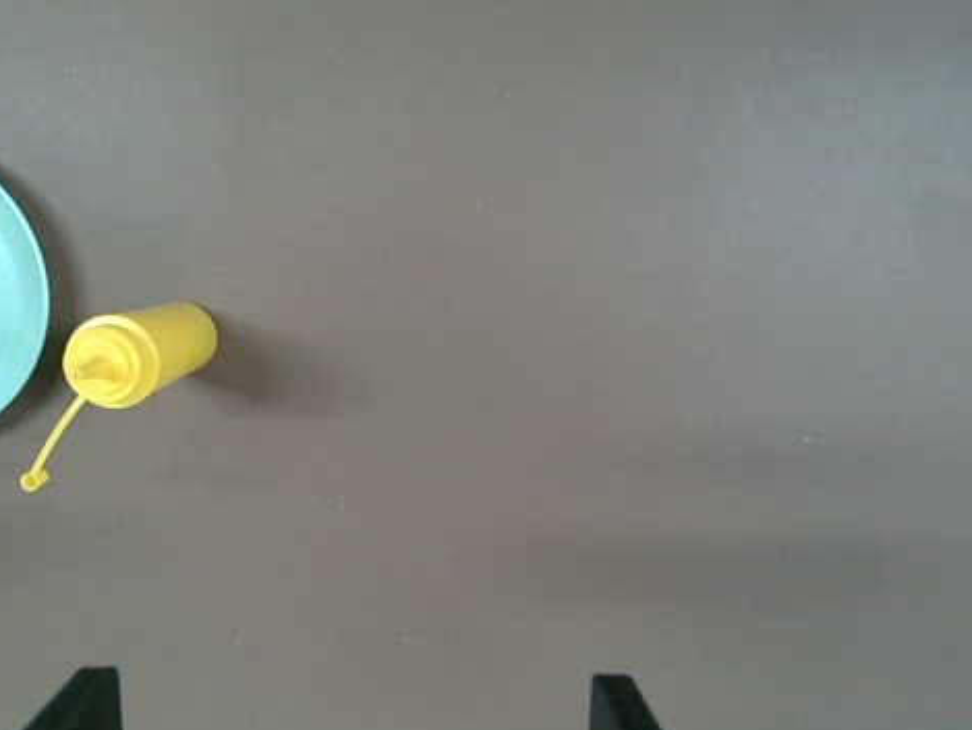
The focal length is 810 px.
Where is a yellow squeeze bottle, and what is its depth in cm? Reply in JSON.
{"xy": [123, 355], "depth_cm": 40.0}
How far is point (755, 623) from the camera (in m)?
0.574
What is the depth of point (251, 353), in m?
0.538
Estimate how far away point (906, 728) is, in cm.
58.8
